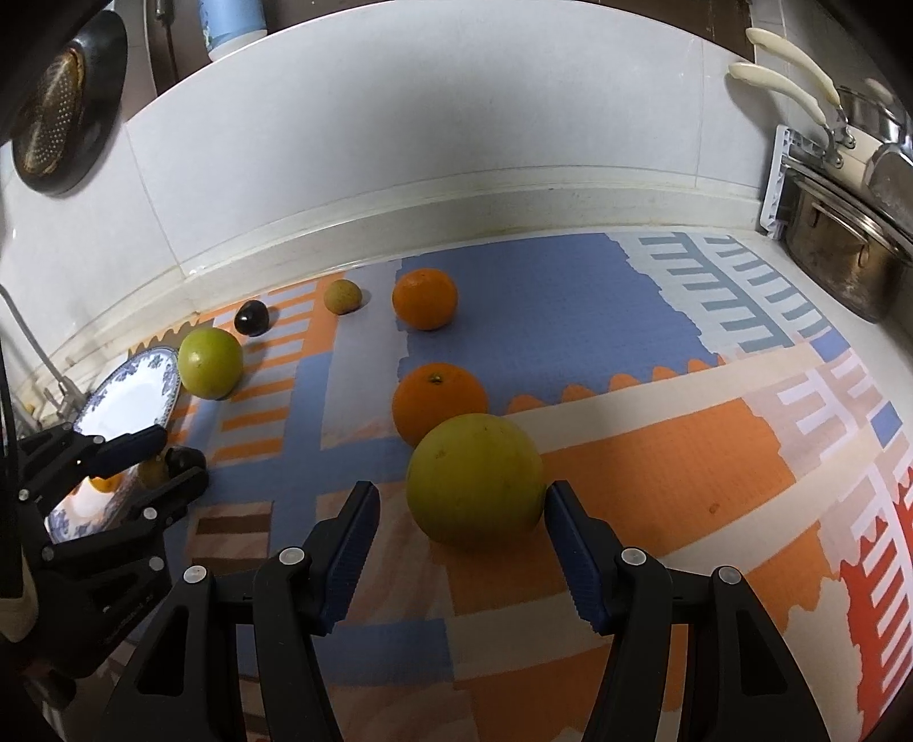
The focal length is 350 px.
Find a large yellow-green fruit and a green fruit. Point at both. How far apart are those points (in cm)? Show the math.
Large yellow-green fruit: at (475, 487), depth ≈ 9.9 cm
Green fruit: at (210, 362), depth ≈ 17.8 cm
Gap across the image ≈ 16.6 cm
Depth gap = 17.8 - 9.9 = 7.9 cm
Distance = √(gap across the image² + depth gap²) = √(16.6² + 7.9²) = 18.4 cm
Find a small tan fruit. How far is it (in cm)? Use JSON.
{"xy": [342, 295], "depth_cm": 23.3}
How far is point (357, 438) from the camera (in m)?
0.17
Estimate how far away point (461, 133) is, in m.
0.24
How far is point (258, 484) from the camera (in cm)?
15.5
